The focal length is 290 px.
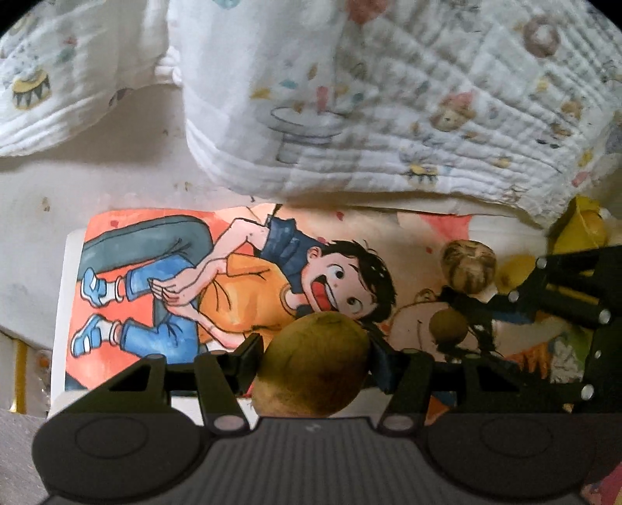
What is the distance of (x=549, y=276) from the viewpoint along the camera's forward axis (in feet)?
0.42

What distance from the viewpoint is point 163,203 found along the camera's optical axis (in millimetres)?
213

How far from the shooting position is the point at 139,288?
18.3cm

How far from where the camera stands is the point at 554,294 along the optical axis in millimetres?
120

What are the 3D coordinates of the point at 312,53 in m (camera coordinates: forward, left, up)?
(0.079, 0.000, 0.074)

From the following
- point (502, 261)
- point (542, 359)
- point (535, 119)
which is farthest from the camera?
point (502, 261)

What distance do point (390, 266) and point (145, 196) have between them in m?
0.22

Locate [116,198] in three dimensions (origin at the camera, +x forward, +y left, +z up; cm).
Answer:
(19.5, 16.5, 5.9)

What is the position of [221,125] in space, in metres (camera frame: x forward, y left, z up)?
(0.096, 0.035, 0.055)

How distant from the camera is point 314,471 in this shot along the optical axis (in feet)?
0.15

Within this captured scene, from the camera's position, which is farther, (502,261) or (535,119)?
(502,261)

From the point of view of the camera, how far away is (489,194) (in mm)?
215

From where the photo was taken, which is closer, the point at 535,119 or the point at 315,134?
the point at 315,134

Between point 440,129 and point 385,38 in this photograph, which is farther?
point 440,129

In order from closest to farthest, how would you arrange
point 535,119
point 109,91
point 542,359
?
point 109,91 < point 535,119 < point 542,359

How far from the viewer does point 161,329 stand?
0.17 metres

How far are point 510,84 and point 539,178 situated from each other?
12.3 cm

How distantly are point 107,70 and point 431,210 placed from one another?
266 mm

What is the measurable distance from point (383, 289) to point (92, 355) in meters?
0.23

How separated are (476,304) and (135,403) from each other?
0.918 ft

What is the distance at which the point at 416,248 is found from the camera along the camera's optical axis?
0.847 ft

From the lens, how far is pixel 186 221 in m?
0.22

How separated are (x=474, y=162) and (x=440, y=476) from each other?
211 mm
